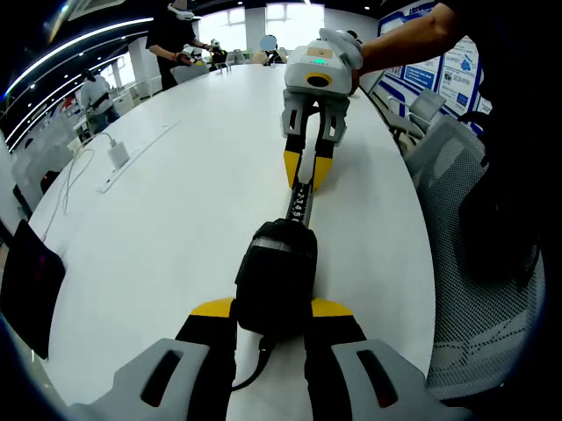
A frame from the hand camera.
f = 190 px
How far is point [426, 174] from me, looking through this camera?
27.0 centimeters
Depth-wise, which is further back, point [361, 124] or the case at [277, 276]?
point [361, 124]
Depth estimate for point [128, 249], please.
19.6 centimeters
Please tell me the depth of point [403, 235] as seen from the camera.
21.6 centimeters
